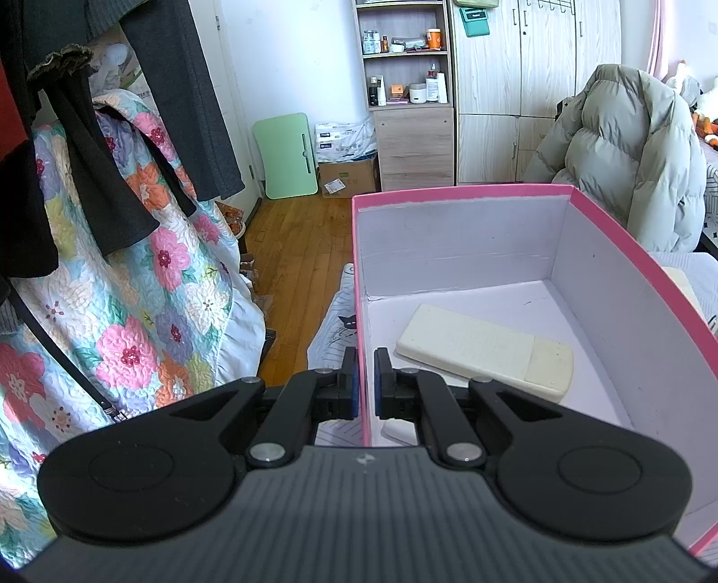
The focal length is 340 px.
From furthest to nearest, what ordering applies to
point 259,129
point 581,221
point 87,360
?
1. point 259,129
2. point 87,360
3. point 581,221

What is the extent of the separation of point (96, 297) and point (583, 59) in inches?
91.45

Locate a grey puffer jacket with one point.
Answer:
(628, 157)

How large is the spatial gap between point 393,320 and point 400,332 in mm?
16

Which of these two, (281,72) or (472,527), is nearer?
(472,527)

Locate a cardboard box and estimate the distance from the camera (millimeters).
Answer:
[347, 176], 2035 millimeters

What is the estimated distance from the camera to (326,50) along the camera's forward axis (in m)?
1.677

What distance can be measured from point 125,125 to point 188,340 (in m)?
0.589

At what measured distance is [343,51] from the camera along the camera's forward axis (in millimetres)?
1677

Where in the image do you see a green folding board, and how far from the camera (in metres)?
(286, 155), 2.117 metres

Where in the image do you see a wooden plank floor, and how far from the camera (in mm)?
[295, 233], 1868 mm

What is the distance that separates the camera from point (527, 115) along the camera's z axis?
1.571m

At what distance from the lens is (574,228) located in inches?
10.16

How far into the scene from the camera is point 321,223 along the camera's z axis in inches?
75.78

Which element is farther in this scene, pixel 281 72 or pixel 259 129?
pixel 259 129

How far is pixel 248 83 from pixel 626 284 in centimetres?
224.9

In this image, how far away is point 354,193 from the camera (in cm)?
209.9

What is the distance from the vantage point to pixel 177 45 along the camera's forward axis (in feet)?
1.692

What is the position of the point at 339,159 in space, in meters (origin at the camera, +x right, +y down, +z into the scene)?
(-0.153, -0.721, 1.981)

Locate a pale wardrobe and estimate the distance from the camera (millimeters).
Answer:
(529,89), 1479 millimeters

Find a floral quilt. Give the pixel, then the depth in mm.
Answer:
[134,314], 570 mm

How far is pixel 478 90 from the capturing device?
4.994 feet

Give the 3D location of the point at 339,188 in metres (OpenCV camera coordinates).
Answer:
(-0.159, -0.569, 2.099)
